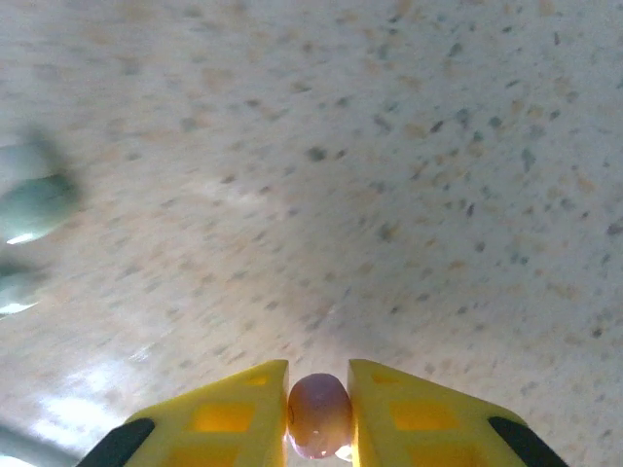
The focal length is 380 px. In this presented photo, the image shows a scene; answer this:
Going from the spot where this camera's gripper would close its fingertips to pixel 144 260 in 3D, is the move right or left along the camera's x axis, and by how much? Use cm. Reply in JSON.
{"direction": "left", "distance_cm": 5.1}

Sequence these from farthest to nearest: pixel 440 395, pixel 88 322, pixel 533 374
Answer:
pixel 88 322, pixel 533 374, pixel 440 395

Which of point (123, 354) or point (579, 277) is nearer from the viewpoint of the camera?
point (579, 277)

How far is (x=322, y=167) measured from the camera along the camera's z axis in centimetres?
8.4

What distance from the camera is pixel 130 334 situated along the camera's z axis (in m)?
0.13

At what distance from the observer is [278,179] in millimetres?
88

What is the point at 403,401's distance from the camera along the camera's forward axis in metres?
0.07

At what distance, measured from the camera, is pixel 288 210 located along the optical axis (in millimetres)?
92

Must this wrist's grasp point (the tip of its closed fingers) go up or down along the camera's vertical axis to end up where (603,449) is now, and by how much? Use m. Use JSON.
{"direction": "down", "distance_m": 0.024}

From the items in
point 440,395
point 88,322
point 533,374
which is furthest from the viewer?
point 88,322

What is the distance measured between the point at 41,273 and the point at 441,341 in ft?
0.42

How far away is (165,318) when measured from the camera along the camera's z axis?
0.400 feet

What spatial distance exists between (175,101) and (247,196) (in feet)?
0.09

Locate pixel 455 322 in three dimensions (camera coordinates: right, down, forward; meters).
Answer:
(0.036, 0.021, 0.095)

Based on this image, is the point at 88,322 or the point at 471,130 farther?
the point at 88,322

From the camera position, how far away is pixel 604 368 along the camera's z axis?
0.09 metres

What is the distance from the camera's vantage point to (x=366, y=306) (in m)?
0.10

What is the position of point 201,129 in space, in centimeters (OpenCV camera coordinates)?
(-2.6, -2.5, 8.7)

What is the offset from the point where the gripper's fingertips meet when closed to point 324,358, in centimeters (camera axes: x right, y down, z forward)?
(0.2, 0.1, 2.0)

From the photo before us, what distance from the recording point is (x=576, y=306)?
8.5 centimetres

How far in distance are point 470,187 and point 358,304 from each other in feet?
0.13

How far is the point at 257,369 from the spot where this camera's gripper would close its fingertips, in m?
0.02

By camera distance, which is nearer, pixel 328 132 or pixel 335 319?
pixel 328 132

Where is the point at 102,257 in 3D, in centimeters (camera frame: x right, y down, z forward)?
(-6.4, 0.6, 11.5)

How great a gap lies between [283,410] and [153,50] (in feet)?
0.27

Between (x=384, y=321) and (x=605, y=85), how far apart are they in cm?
6.8

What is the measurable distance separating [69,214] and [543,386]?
137 millimetres
